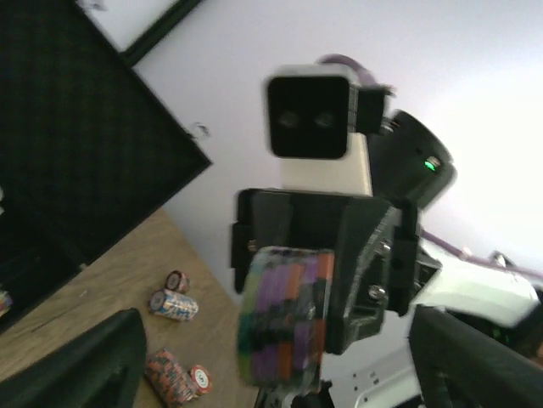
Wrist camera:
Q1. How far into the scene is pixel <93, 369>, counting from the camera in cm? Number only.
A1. 7.2

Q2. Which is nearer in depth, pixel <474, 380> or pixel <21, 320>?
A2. pixel <474, 380>

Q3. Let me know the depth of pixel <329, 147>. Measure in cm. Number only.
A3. 16.4

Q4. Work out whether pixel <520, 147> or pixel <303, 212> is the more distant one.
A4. pixel <520, 147>

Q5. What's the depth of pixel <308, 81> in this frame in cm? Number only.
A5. 14.6

